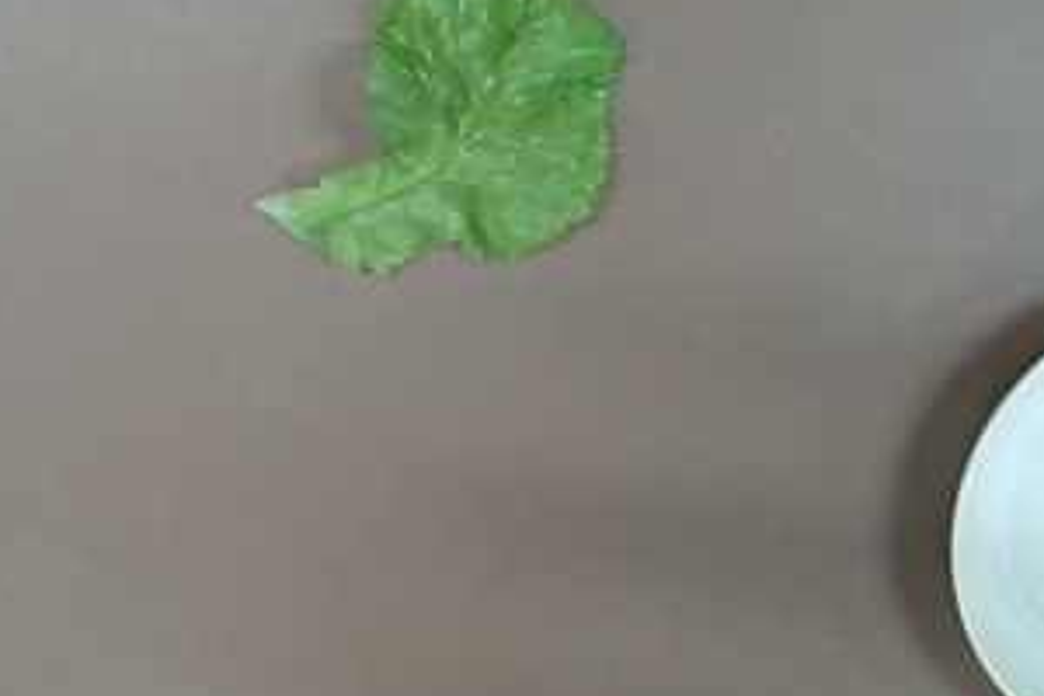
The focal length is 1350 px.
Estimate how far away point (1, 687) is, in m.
0.662
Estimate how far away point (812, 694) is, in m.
0.644
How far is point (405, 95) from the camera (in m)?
0.590
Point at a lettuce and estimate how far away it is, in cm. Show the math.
Location: (492, 64)
Endpoints: (371, 77), (589, 214)
Size in pixels = √((589 − 371)² + (214 − 77)²) = 257 px
True size ≈ 11.3 cm
Distance = focal length × true size / size in pixels = 1350 × 11.3 / 257 = 59.4 cm
